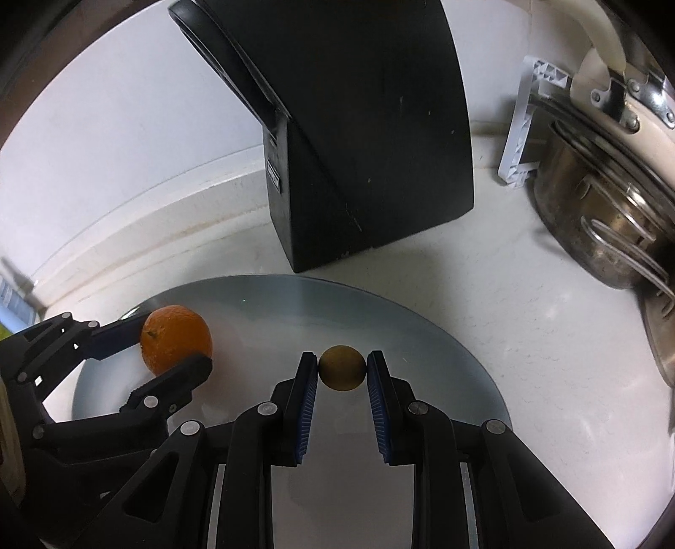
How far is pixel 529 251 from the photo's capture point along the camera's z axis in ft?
0.637

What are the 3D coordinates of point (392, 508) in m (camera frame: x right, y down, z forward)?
(0.027, 0.114, 0.099)

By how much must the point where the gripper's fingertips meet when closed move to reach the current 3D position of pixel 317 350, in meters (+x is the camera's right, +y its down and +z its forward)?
(-0.015, -0.001, 0.023)

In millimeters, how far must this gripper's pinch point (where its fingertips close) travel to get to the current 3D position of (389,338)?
32

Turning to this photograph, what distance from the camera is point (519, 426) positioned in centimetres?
11.7

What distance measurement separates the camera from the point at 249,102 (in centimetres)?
10.3

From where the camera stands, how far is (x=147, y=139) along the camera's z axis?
158mm

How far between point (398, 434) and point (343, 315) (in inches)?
3.68

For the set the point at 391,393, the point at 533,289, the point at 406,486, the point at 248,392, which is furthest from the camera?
the point at 533,289

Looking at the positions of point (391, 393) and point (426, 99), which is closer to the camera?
point (391, 393)

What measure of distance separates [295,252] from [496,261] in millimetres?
163

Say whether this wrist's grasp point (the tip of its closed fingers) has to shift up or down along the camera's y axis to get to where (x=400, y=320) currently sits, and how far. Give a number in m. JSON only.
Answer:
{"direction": "up", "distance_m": 0.020}

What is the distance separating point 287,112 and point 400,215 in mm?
113

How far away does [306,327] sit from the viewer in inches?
6.22

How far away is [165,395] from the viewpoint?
9.1 centimetres

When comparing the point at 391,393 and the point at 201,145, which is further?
the point at 201,145

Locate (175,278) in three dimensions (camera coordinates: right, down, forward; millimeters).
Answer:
(-155, -11, 208)

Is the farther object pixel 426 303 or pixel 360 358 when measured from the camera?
pixel 426 303

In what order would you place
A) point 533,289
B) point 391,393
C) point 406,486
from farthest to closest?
point 533,289 → point 406,486 → point 391,393

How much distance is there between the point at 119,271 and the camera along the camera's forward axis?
0.736 ft

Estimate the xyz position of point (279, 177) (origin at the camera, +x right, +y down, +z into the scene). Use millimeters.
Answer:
(-38, -69, 146)

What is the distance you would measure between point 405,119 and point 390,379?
0.436 ft

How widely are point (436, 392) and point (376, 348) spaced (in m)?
0.043

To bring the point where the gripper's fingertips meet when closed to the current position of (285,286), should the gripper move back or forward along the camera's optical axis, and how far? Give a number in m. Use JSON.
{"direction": "forward", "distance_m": 0.033}

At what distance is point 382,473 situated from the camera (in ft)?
0.366

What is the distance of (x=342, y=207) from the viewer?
158 millimetres

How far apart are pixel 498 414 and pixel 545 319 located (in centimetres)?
10.3
